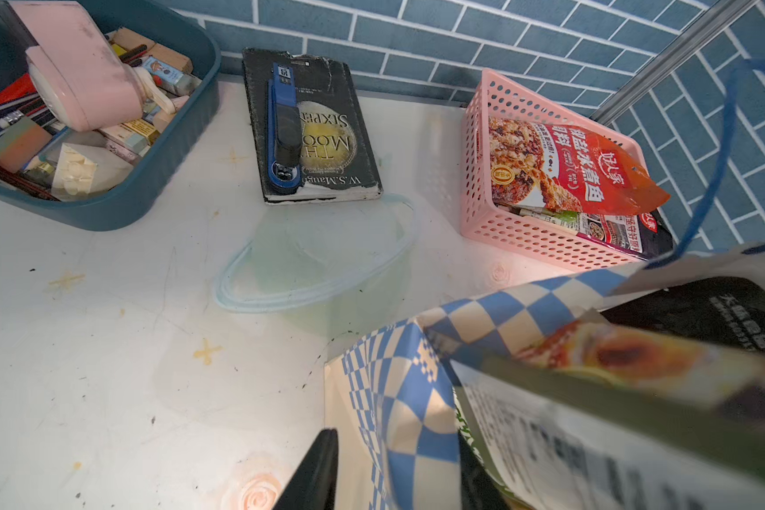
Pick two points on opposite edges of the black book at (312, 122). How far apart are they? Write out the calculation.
Actual size ~ 14.5 cm
Edges: (253, 132), (361, 114)
Apparent size = sqrt((361 - 253)**2 + (132 - 114)**2) = 109 px
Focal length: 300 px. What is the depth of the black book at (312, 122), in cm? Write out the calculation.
Depth = focal length * actual size / apparent size = 300 * 14.5 / 109 = 39.9 cm
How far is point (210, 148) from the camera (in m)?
0.35
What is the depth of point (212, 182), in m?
0.34
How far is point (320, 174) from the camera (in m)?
0.37
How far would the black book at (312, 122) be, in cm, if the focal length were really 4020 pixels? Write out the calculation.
Depth = focal length * actual size / apparent size = 4020 * 14.5 / 109 = 534.8 cm
